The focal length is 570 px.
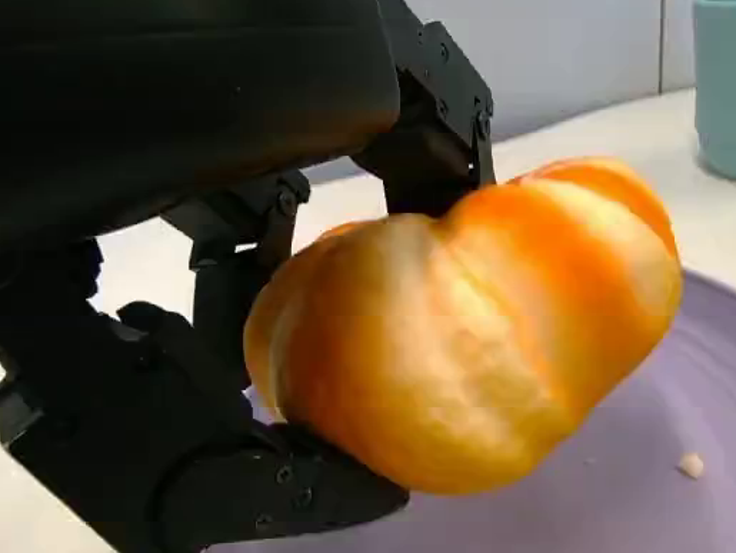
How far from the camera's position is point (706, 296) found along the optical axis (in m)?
0.20

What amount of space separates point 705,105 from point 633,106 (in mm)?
135

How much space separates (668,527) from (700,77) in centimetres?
24.6

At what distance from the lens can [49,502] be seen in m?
0.24

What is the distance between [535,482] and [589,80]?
13.89 inches

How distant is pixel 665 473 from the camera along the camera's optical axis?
0.559 ft

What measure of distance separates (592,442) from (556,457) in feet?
0.04

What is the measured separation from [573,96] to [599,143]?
70 millimetres

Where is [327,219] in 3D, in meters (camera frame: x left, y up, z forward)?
(0.028, 0.040, 0.399)

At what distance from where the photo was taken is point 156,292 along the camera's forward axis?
375 mm

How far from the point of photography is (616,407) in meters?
0.20

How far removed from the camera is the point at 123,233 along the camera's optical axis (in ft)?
1.54

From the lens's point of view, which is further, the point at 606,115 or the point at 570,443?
the point at 606,115

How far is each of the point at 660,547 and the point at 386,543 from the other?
0.08 metres

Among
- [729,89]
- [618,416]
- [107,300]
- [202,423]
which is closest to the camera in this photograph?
[202,423]

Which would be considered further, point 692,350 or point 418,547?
point 692,350

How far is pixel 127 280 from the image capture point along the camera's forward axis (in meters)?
0.40

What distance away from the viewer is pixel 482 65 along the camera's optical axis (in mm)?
425

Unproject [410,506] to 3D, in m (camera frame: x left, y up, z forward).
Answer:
(-0.014, -0.077, 0.186)

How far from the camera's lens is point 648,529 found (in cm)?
15.9

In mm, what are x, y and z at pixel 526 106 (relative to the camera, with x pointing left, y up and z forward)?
(-127, 137, 443)

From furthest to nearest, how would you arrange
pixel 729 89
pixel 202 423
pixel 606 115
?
pixel 606 115 → pixel 729 89 → pixel 202 423
